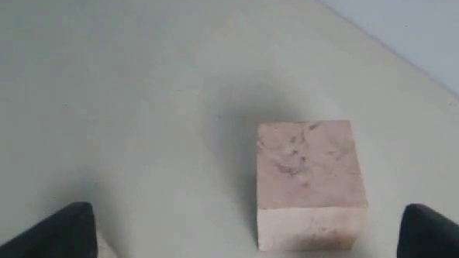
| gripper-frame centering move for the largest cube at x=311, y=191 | 47 mm right, 66 mm down |
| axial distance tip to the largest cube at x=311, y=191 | 133 mm |
